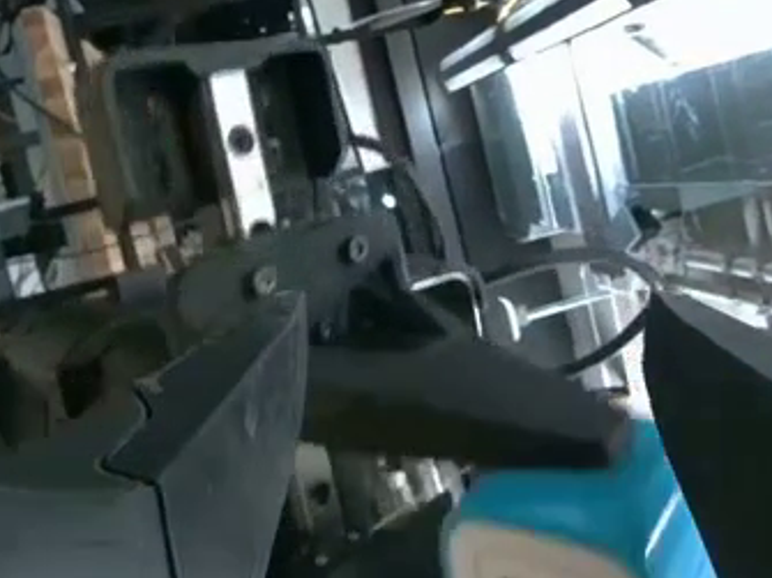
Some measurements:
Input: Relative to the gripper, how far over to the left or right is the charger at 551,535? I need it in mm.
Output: right: 6 mm
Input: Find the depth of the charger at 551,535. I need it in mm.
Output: about 94 mm
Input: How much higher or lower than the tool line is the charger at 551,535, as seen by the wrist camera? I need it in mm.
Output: down: 17 mm
